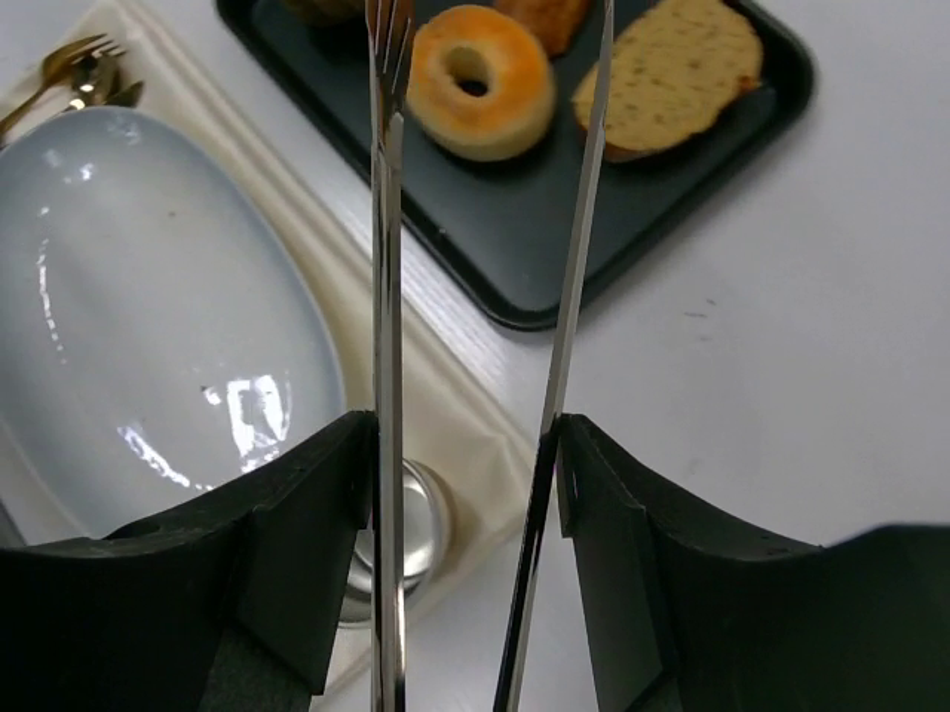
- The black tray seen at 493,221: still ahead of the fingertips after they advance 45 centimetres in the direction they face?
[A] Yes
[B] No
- B
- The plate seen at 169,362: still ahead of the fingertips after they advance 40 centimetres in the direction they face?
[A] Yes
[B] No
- B
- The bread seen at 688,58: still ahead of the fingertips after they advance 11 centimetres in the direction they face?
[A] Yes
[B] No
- A
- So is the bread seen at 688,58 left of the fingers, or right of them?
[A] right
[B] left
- A
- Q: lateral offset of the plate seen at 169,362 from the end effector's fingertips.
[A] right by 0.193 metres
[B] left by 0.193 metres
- B
